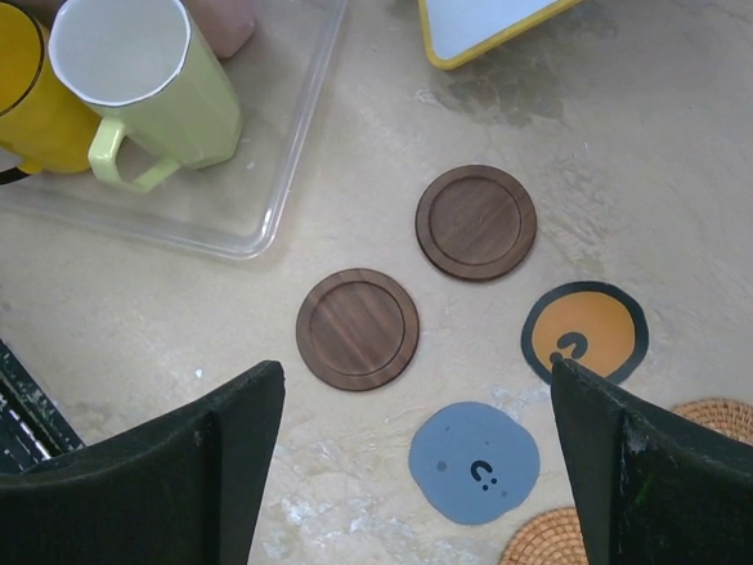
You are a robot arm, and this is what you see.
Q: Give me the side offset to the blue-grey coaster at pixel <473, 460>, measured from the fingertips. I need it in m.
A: Right by 0.038 m.
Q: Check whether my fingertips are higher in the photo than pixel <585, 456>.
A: Yes.
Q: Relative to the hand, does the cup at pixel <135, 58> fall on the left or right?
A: Left.
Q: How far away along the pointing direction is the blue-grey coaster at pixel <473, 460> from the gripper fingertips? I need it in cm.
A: Approx. 6.3 cm.
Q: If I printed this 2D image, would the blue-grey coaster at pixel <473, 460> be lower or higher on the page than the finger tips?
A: Lower.
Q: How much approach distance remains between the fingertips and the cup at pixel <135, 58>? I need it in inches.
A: Approx. 10.1 in.
